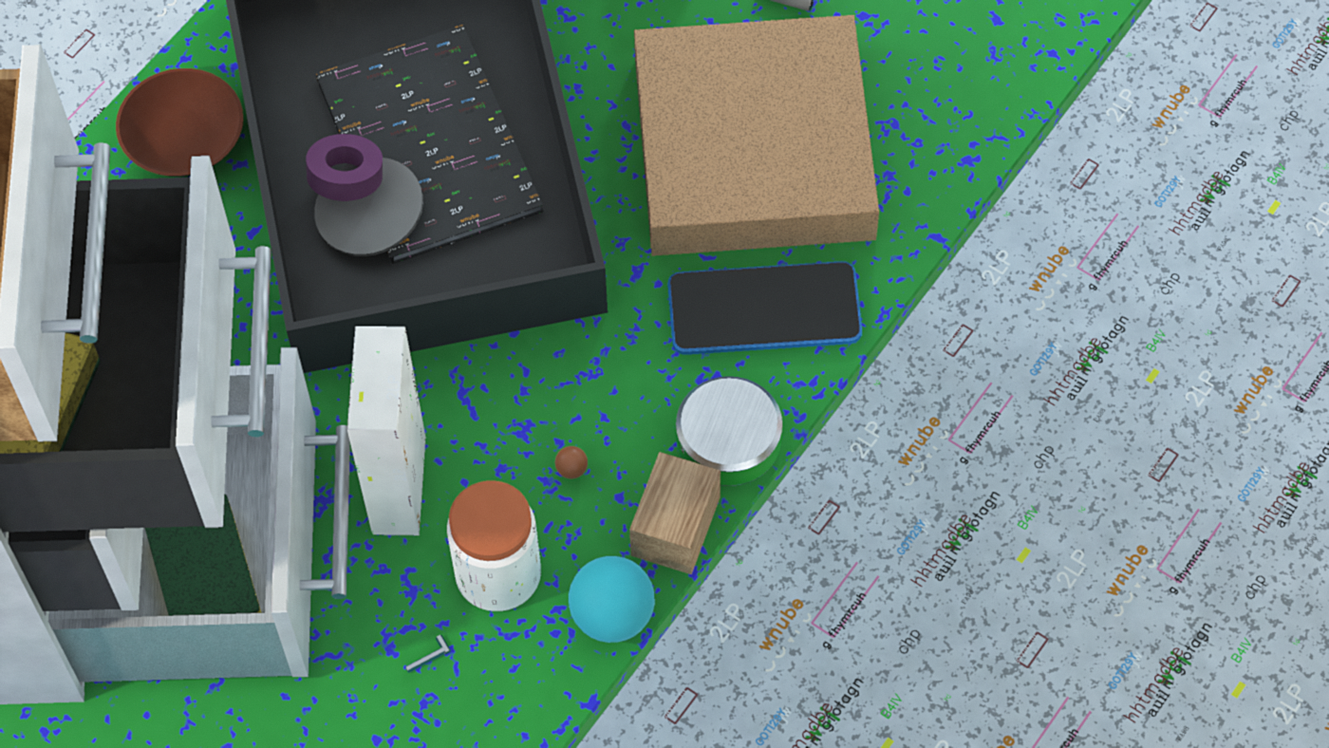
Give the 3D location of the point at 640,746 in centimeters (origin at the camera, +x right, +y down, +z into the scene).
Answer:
(-2.6, 40.5, 316.4)

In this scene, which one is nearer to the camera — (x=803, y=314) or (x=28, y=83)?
(x=28, y=83)

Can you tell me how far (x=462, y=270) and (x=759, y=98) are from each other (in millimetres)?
289

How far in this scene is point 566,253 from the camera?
2.436m

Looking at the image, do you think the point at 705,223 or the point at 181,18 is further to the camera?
the point at 181,18

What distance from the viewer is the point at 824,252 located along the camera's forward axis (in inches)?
95.98

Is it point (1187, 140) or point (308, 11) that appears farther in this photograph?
point (1187, 140)

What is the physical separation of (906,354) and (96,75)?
1.053 metres

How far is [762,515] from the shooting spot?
3.289 metres

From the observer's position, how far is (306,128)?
2496 millimetres

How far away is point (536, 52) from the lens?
2.530 metres

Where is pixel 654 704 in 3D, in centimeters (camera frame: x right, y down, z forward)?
(-1.1, 36.2, 318.6)

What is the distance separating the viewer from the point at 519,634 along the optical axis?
228.1 centimetres

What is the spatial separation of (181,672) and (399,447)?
256mm

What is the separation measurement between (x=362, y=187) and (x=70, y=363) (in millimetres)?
443

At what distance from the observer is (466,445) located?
2.358 meters

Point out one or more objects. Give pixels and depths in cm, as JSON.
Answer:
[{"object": "box", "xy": [386, 430], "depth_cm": 215.5}]

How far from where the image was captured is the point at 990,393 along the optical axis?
3.358 meters
